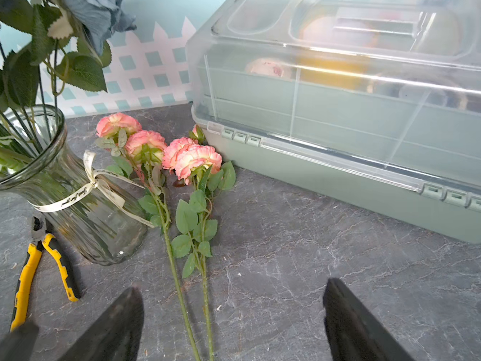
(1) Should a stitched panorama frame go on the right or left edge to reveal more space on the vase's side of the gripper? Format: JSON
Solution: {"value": "left"}
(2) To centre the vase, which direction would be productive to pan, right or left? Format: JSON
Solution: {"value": "left"}
